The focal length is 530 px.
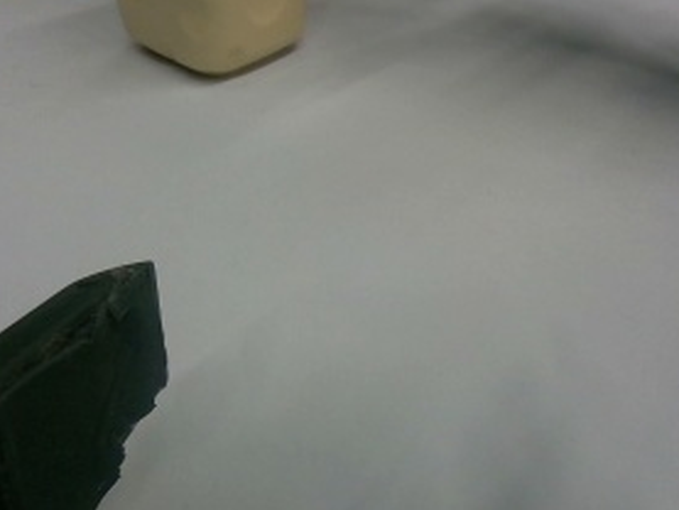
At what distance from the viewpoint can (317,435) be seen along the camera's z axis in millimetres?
153

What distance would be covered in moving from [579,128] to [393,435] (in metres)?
0.203

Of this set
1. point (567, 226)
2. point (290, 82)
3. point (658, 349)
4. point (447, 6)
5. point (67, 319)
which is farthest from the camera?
point (447, 6)

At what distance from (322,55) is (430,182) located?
127mm

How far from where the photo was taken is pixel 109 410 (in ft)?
0.230

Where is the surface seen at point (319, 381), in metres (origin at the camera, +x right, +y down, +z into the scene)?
(-0.006, 0.039, 0.166)

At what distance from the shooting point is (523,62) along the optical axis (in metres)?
0.324

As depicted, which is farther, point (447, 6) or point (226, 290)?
point (447, 6)

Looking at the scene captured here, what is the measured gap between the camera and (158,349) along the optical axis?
0.082 meters

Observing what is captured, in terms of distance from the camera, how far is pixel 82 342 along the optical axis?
0.066 m

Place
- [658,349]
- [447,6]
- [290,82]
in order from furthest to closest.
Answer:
[447,6] > [290,82] > [658,349]

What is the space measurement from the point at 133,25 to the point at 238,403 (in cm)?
22.9

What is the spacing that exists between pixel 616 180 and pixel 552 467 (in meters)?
0.153

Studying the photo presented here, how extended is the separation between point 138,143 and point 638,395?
0.744ft

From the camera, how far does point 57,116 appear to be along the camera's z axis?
0.261 meters

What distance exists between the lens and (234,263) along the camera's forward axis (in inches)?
7.85

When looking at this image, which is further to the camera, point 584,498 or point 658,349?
point 658,349

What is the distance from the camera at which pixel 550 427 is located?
156mm

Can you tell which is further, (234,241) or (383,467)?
(234,241)

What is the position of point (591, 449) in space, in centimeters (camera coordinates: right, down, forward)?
(7.5, 5.8, 15.2)

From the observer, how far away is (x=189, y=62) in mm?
282

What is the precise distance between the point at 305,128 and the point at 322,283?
100mm

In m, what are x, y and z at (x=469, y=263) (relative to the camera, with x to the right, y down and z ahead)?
(0.050, 0.003, 0.203)
